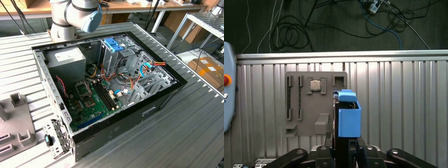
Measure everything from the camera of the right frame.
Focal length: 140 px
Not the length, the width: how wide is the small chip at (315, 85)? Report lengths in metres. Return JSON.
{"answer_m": 0.035}
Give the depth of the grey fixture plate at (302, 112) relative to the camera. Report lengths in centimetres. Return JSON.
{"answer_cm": 46.5}
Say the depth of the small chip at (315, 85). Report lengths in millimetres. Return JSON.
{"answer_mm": 455}
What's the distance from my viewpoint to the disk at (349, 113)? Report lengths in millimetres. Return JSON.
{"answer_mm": 120}
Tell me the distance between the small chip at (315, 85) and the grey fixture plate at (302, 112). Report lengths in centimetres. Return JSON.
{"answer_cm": 10.2}
